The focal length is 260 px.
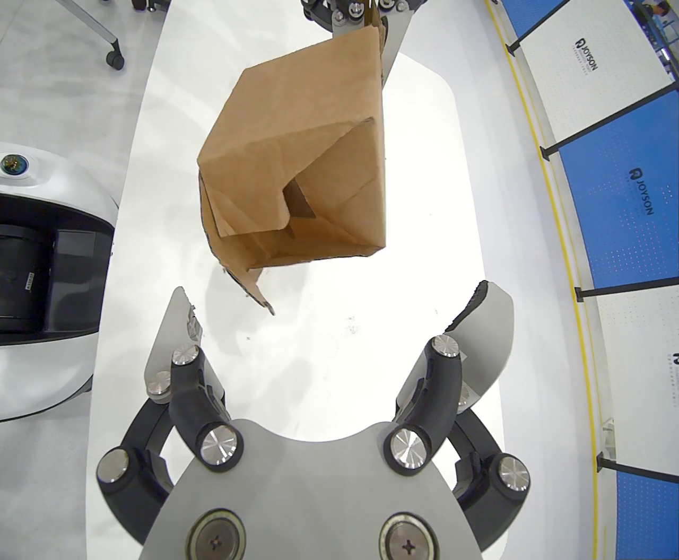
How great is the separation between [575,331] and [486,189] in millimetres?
1336

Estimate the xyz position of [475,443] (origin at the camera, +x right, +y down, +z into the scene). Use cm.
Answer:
(4.7, 4.9, 7.3)

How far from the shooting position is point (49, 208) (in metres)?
0.510

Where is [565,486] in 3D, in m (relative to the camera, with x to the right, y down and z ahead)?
(1.620, 1.335, 1.465)

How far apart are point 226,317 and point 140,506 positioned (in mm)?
238

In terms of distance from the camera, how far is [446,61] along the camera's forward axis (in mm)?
1765

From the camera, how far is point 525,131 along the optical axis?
2086 mm

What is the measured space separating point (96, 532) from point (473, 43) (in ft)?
11.025

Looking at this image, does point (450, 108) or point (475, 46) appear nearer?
point (450, 108)

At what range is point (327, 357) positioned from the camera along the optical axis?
0.333 m

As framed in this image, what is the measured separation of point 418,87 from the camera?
52.2 cm

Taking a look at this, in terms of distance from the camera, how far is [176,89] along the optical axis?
314 millimetres

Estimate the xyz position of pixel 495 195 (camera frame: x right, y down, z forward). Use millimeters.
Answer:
(1224, -588, 1679)

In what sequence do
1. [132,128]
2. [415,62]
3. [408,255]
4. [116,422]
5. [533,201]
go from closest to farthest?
[116,422]
[408,255]
[415,62]
[132,128]
[533,201]

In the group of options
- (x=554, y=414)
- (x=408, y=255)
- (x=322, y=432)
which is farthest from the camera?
(x=554, y=414)

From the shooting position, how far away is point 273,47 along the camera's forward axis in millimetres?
388

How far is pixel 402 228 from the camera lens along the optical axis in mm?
425

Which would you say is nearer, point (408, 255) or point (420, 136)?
point (408, 255)

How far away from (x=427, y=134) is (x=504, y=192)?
1700 mm

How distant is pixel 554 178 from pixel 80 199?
3200 mm

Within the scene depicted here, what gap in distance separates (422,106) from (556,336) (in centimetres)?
204.0

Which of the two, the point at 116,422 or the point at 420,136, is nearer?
the point at 116,422

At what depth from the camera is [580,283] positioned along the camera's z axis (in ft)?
6.345
